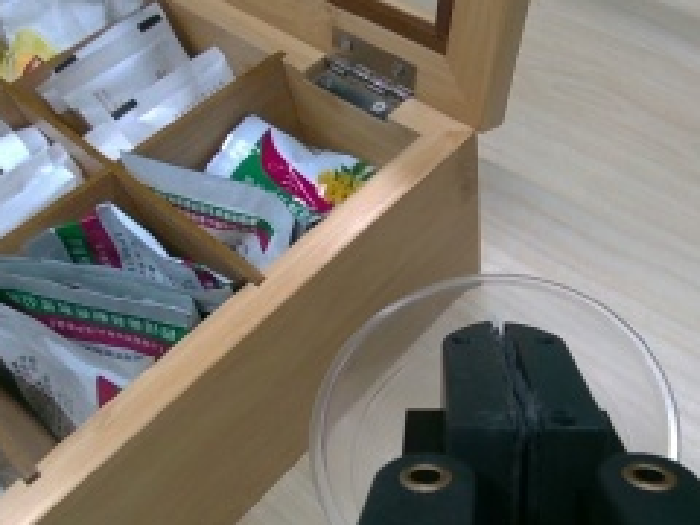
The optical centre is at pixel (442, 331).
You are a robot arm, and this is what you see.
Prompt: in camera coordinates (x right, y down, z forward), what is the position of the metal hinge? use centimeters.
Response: [-2.6, -8.5, 21.2]

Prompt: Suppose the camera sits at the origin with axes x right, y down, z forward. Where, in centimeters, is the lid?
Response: [0.1, -9.0, 18.6]

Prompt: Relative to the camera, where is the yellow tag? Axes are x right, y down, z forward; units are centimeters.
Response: [-16.3, -11.1, 24.8]

